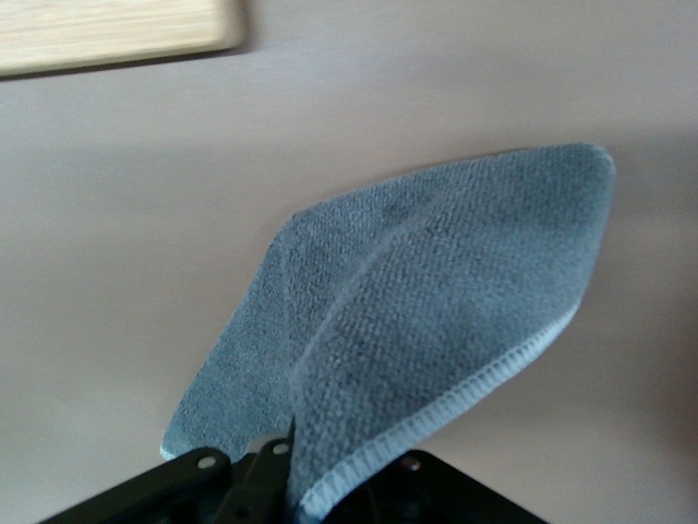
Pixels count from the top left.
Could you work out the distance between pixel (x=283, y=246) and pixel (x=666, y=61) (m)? 0.162 metres
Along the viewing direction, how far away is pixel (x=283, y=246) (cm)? 19.5 centimetres
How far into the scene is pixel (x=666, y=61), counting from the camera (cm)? 14.4 centimetres
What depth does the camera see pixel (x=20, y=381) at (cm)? 28.8 centimetres
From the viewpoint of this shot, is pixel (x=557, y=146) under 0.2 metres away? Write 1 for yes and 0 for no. 1
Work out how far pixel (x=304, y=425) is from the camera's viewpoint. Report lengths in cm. 10.6 centimetres
